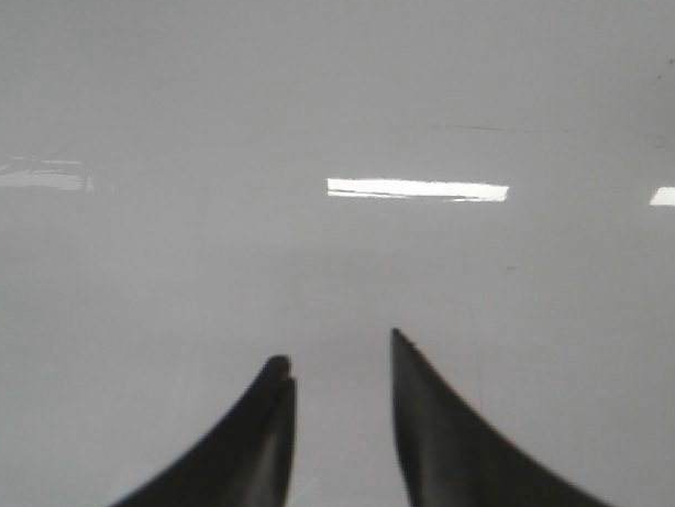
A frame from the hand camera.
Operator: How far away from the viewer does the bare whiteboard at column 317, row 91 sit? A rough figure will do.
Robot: It's 15 in away.
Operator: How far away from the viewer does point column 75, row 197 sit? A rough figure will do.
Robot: It's 16 in away.
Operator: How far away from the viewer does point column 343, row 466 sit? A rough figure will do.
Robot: It's 16 in away.
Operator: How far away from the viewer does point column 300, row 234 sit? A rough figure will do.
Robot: It's 16 in away.
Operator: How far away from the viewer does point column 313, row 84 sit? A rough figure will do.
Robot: It's 15 in away.
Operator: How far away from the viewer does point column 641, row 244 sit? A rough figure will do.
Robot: It's 15 in away.
